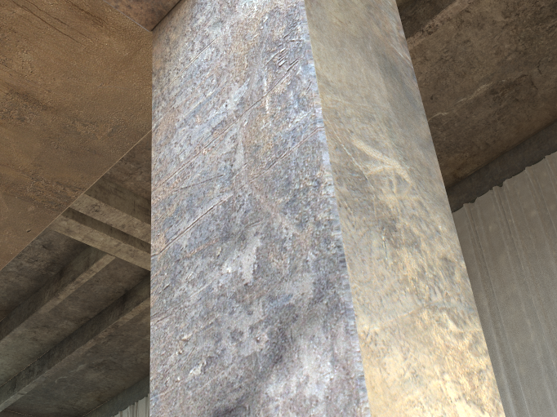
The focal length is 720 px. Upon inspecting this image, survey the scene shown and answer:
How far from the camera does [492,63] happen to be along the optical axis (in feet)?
36.2

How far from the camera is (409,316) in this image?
169 centimetres

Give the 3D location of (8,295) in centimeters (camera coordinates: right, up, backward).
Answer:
(-543, -178, -1470)

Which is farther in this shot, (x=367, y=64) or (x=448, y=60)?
(x=448, y=60)

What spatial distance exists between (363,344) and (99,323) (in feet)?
47.6

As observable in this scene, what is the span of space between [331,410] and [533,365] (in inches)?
382

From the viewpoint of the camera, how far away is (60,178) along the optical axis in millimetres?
4239

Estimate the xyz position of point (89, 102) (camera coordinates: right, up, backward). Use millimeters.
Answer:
(-955, 525, -3834)

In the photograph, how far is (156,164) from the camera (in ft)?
8.00

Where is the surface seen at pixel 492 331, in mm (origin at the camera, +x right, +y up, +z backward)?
(3366, -1914, -10961)

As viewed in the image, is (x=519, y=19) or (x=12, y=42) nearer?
(x=12, y=42)

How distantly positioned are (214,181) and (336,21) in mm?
632

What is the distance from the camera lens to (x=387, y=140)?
213cm

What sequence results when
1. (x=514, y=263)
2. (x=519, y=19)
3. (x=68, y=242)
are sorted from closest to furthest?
(x=519, y=19) → (x=514, y=263) → (x=68, y=242)

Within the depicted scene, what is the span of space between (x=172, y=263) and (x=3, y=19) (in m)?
1.89

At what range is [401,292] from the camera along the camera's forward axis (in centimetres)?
172

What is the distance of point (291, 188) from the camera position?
6.04ft

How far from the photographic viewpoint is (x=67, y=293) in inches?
545

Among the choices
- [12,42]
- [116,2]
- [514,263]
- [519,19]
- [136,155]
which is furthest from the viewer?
[136,155]

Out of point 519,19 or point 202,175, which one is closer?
point 202,175

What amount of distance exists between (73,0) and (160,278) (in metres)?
1.76

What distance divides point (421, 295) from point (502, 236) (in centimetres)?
1040

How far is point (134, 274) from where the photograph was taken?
14.5 metres
